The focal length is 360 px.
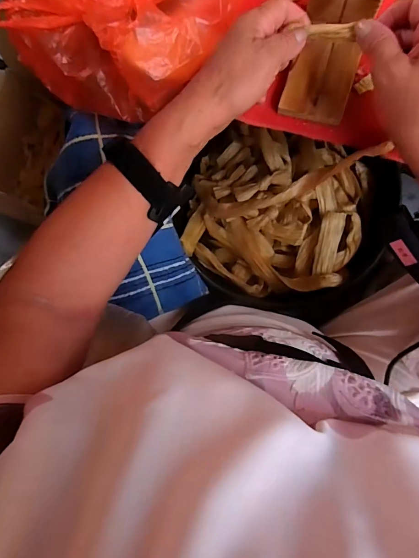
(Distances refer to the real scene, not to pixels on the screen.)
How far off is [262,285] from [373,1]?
338 mm

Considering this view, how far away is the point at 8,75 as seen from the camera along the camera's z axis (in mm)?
716

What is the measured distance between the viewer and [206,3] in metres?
0.306

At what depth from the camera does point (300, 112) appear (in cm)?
32.7

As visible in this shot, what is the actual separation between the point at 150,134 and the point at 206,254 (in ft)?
0.857

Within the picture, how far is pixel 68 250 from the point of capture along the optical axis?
265 mm

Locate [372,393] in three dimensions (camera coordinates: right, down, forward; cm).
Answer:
(11.8, 8.1, 26.4)

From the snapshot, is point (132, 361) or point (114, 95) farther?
point (114, 95)

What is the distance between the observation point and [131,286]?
0.417m

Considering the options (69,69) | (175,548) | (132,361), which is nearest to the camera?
(175,548)

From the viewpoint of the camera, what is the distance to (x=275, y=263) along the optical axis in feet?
1.741

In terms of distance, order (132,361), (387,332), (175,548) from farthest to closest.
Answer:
(387,332)
(132,361)
(175,548)

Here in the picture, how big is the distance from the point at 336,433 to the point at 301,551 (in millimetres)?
71

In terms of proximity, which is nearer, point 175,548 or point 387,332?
point 175,548

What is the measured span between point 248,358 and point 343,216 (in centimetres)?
29.2

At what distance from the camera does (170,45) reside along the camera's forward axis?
303mm

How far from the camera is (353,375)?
0.271 meters

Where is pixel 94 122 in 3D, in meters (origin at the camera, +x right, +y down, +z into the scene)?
(-0.138, -0.189, 0.414)

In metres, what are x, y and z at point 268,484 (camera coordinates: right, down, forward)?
(0.028, 0.098, 0.179)

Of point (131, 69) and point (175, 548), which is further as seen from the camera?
point (131, 69)

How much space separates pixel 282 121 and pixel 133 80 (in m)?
0.149

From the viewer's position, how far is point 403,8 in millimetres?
243

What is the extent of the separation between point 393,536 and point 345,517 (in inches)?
0.80
